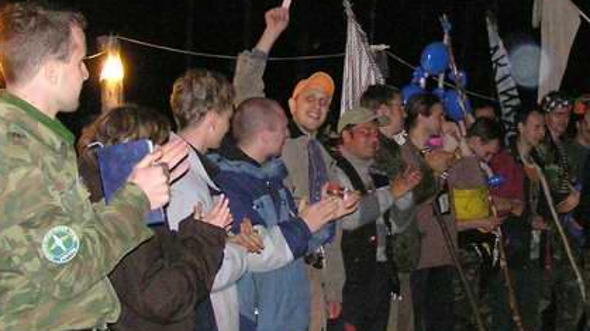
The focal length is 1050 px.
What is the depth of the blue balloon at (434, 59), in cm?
970.3
